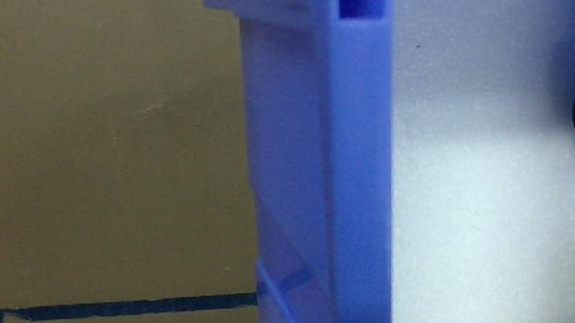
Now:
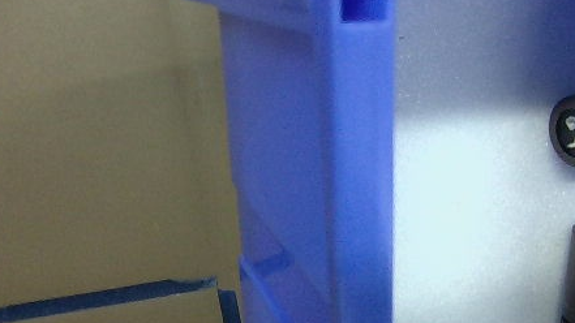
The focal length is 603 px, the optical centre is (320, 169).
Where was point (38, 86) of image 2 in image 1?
out of view
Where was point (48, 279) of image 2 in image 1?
out of view
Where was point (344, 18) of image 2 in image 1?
moved
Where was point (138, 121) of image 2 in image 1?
out of view
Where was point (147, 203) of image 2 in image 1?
out of view
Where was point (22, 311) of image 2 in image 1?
out of view
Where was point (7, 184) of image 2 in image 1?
out of view
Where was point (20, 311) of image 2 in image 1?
out of view
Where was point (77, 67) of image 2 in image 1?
out of view
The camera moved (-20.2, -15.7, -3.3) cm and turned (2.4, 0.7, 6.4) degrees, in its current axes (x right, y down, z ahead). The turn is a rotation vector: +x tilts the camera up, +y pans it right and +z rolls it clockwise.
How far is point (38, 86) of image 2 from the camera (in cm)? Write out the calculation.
Match in image 1: out of view, so can't triangulate
Depth ≈ 31.1 cm
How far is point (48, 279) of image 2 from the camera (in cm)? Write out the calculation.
Match in image 1: out of view, so can't triangulate
Depth ≈ 33.2 cm
